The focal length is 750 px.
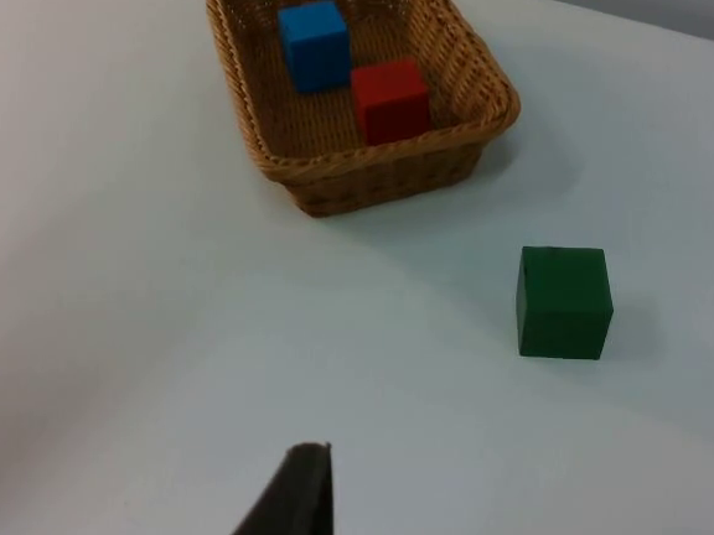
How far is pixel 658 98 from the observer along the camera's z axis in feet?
2.083

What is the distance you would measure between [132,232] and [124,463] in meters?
0.193

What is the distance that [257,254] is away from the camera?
1.772 feet

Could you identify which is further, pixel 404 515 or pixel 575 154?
pixel 575 154

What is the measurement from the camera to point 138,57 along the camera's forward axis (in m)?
0.722

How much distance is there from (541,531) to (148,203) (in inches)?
14.56

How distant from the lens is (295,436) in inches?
17.25

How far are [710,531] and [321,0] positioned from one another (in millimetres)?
546

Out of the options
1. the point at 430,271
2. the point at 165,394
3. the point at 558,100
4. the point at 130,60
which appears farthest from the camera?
the point at 130,60

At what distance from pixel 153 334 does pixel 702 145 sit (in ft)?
1.426

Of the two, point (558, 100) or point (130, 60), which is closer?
point (558, 100)

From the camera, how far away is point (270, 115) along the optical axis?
0.624m

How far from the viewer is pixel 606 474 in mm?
411

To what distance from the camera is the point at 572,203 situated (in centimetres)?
55.6

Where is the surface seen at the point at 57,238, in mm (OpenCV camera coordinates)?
(-220, -21, 562)

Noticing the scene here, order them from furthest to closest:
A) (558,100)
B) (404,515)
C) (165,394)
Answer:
(558,100) → (165,394) → (404,515)

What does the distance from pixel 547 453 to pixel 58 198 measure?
1.341ft

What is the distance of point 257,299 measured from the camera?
511mm

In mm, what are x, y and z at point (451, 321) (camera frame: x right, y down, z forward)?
(62, 35, 489)

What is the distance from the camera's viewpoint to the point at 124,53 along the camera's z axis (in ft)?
2.388

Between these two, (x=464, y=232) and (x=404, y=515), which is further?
(x=464, y=232)

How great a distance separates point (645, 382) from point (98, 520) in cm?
32.1

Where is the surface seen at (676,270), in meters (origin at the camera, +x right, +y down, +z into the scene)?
(0.213, 0.002, 0.507)
